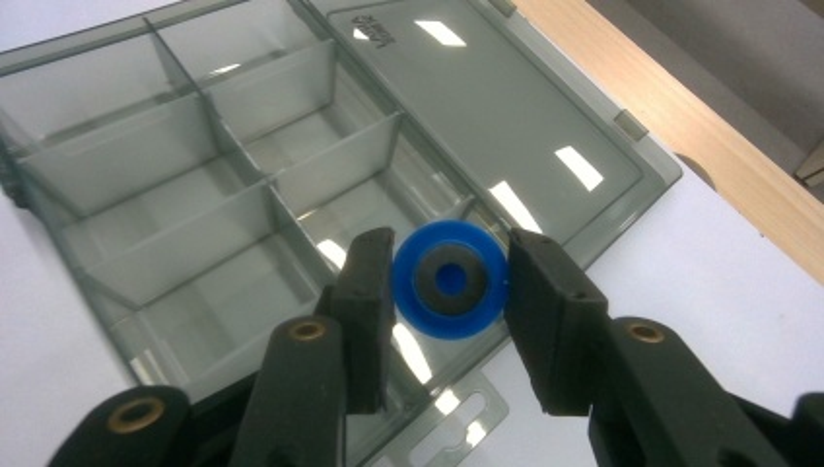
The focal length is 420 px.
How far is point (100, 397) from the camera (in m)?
0.15
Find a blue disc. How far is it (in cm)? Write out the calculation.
Location: (438, 234)
Endpoints: (449, 220), (449, 337)
Span in the image = 337 - 220 = 117 px
Actual span ~ 2.4 cm
Depth = focal length * actual span / span in the image = 420 * 2.4 / 117 = 8.6 cm
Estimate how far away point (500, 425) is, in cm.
17.1
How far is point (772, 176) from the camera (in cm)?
29.5
